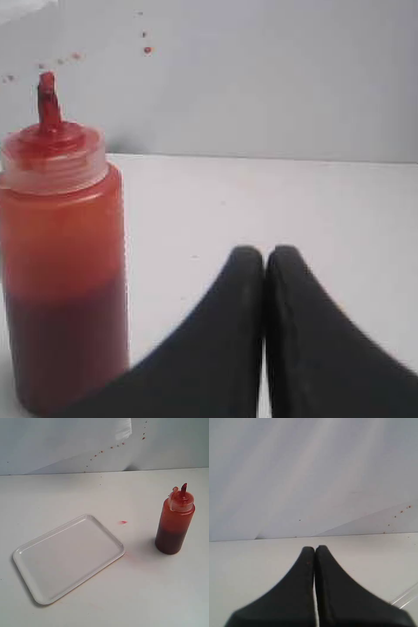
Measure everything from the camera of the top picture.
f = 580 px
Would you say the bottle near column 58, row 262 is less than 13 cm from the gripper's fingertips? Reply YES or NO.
NO
